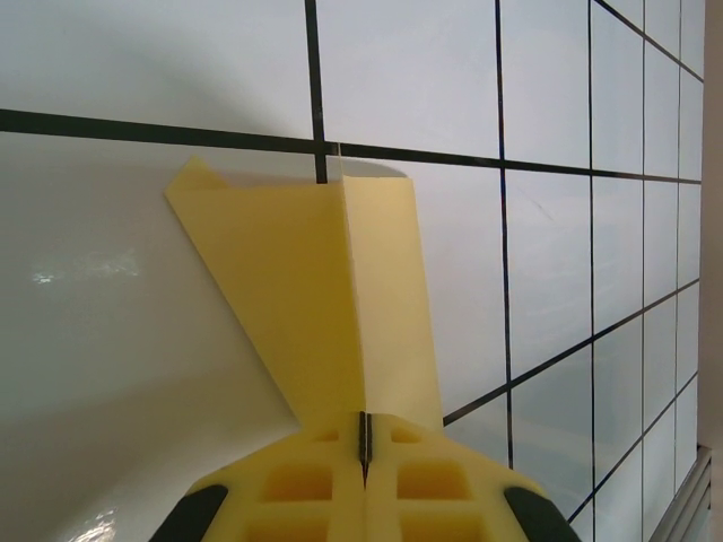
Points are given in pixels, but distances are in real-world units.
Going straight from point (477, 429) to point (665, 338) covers 29.5 centimetres.
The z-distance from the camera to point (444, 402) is 17.2 centimetres.
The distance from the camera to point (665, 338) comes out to 38.7 centimetres.
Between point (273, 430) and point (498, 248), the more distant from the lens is point (498, 248).
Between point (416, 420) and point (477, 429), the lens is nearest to point (416, 420).
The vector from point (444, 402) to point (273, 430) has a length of 7.7 centimetres.
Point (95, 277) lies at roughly 9.1 centimetres from the camera.
